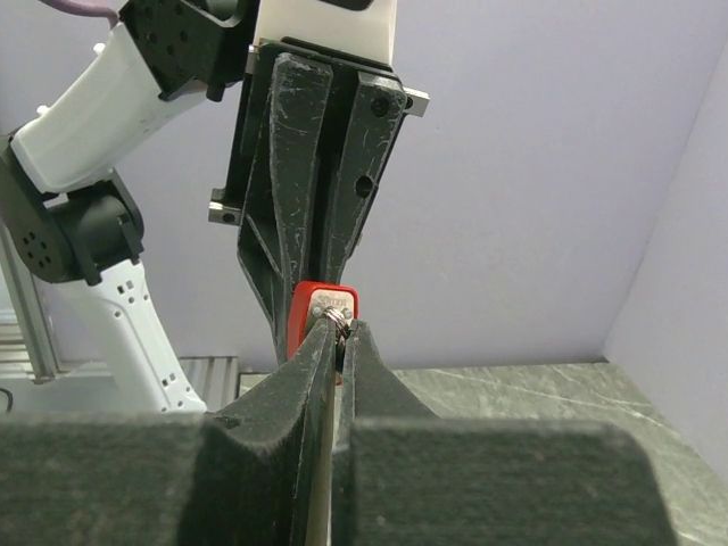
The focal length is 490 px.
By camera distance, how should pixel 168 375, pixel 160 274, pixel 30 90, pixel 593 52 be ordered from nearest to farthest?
pixel 168 375
pixel 30 90
pixel 593 52
pixel 160 274

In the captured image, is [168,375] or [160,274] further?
[160,274]

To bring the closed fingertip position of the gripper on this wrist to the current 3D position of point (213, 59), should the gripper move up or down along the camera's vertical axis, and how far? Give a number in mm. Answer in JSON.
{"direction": "up", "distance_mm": 139}

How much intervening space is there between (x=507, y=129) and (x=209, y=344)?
59.5 cm

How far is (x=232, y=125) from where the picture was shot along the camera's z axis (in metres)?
0.67

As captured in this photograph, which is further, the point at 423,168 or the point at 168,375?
the point at 423,168

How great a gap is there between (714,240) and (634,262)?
0.16 metres

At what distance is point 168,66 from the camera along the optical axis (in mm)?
298

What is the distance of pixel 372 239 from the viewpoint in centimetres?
78.5

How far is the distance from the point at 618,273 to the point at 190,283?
750mm

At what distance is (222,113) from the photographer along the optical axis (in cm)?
66.1

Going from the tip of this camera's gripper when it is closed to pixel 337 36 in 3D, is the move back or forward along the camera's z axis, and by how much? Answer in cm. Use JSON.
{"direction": "forward", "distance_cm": 4.9}

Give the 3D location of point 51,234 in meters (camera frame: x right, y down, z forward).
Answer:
(-0.258, -0.031, 0.403)

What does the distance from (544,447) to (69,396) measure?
33.98 inches

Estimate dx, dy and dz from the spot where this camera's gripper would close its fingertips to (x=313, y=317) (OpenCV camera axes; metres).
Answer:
(-0.011, -0.003, 0.019)

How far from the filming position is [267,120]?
0.20m

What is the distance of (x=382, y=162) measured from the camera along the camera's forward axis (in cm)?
20.5

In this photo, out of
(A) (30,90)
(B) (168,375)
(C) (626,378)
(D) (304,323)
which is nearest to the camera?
(D) (304,323)

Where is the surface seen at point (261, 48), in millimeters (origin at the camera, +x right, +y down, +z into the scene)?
(-39, -85, 186)

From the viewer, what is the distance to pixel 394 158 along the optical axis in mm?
725

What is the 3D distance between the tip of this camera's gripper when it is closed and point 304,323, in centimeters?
2.7

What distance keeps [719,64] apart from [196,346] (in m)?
0.94

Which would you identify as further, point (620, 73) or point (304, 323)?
point (620, 73)

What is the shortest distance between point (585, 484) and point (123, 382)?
1.758ft

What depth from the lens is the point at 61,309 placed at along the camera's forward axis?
758 mm

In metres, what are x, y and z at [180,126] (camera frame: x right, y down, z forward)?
(-0.248, -0.198, 0.663)

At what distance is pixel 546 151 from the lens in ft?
2.49
